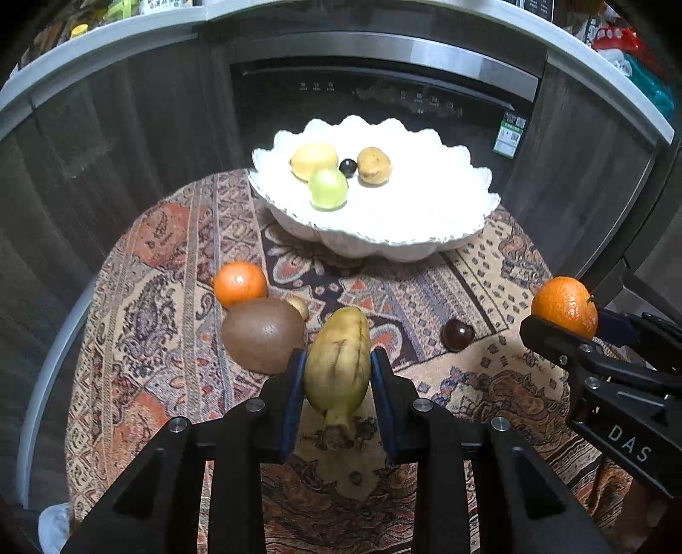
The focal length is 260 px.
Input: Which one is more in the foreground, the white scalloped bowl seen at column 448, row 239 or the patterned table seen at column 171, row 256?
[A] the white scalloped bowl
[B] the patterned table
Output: [A] the white scalloped bowl
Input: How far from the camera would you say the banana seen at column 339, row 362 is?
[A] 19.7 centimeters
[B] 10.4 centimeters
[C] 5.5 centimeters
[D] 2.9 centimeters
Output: [B] 10.4 centimeters
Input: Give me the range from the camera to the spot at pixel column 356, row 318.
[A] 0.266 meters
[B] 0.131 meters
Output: [B] 0.131 meters
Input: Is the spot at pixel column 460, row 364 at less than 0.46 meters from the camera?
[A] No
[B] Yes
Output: [B] Yes
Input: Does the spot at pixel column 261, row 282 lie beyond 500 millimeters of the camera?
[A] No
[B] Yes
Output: [A] No
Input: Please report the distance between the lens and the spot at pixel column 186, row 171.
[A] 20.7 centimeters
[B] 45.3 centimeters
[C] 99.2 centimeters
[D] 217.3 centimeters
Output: [B] 45.3 centimeters
